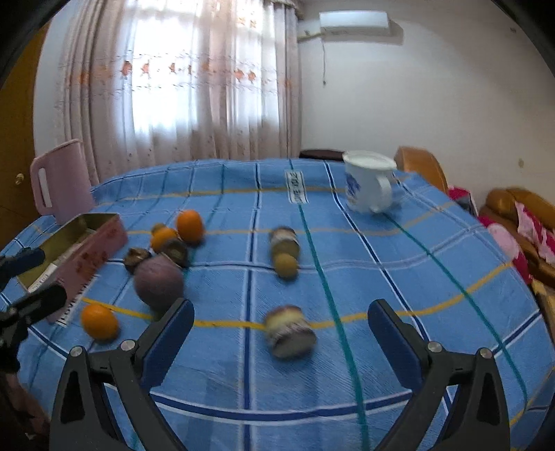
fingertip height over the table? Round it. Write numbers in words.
five centimetres
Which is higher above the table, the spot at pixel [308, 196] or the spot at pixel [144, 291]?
the spot at pixel [144, 291]
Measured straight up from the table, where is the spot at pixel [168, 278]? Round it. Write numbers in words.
four centimetres
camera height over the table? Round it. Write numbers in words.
fifteen centimetres
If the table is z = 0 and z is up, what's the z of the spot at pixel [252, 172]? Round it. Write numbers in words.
four centimetres
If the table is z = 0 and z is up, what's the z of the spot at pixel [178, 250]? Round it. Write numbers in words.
two centimetres
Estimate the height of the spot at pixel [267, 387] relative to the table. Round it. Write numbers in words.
zero centimetres
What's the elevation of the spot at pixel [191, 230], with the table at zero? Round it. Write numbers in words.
two centimetres
